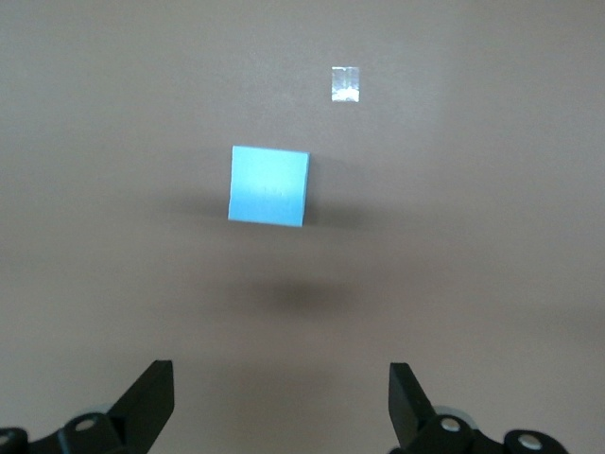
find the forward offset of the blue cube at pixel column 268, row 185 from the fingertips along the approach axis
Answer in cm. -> The blue cube at pixel column 268, row 185 is 14.3 cm ahead.
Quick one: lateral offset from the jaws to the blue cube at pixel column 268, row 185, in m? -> My estimate is 0.020 m to the left.
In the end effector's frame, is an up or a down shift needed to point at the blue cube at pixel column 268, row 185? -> Move the gripper up.
